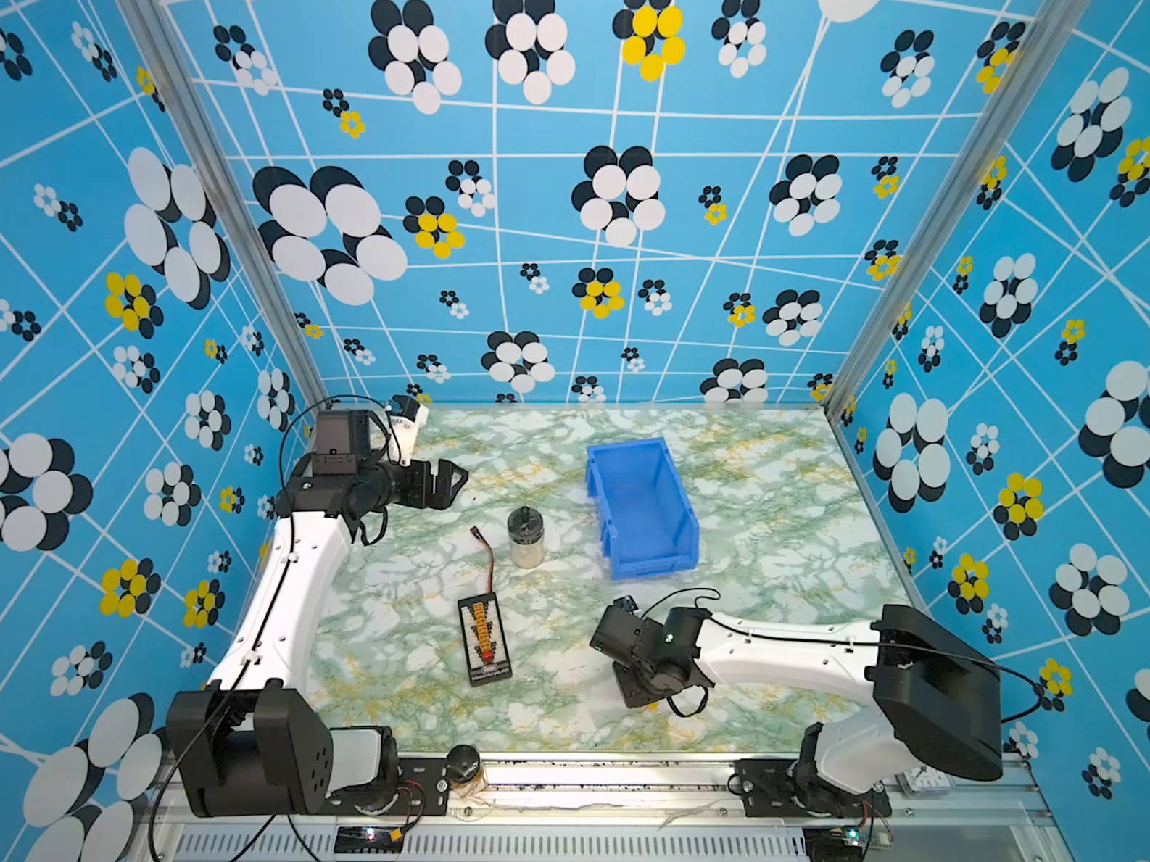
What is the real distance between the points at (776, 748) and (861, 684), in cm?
41.3
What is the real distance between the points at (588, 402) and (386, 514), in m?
0.68
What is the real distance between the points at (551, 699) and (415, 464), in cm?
43.1
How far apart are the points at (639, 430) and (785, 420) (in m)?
0.33
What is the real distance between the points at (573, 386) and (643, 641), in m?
0.70
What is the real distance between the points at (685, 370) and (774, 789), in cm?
79.7
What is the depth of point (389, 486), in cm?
67.3
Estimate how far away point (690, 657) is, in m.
0.57
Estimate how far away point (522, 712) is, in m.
0.82
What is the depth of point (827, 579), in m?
0.95
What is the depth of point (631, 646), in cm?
65.7
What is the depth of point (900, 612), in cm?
47.0
